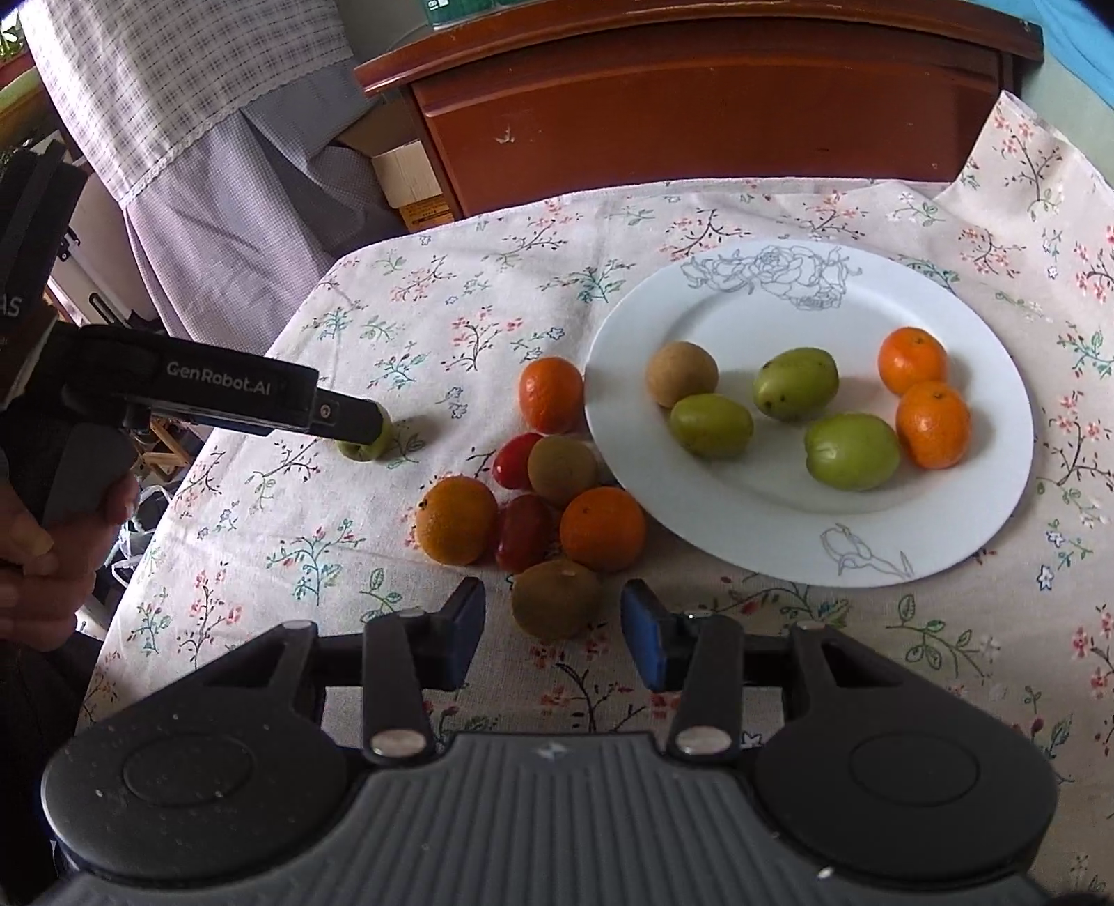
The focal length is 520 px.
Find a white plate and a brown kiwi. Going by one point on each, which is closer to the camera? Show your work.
White plate: at (975, 335), depth ≈ 18.2 cm
Brown kiwi: at (555, 600), depth ≈ 15.7 cm
Comparison: 15.7 < 18.2
Answer: brown kiwi
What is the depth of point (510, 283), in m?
0.32
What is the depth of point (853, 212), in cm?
28.0
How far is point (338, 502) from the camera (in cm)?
24.6
